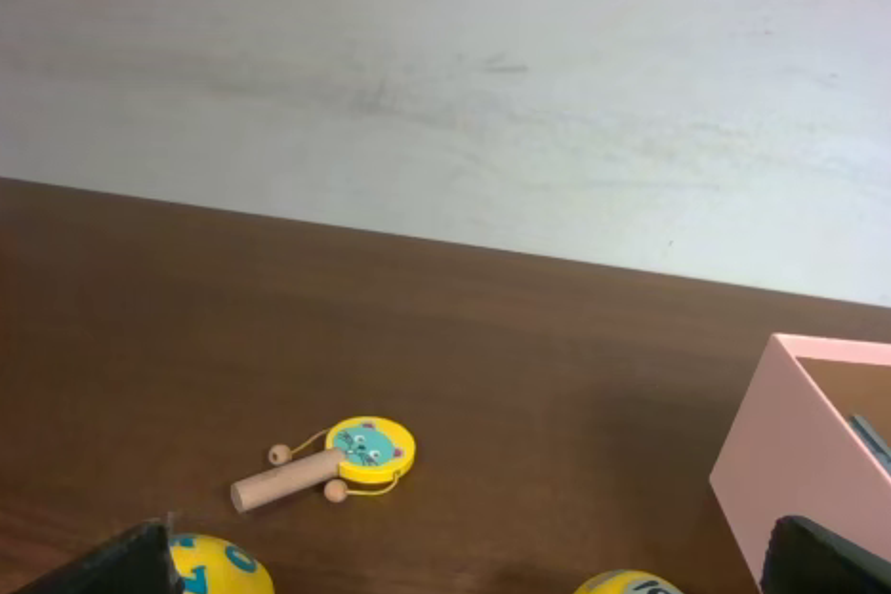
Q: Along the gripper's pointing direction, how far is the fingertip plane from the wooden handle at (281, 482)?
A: About 17.2 cm
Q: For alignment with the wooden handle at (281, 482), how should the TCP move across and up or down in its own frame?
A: Left: 9.7 cm, then down: 12.9 cm
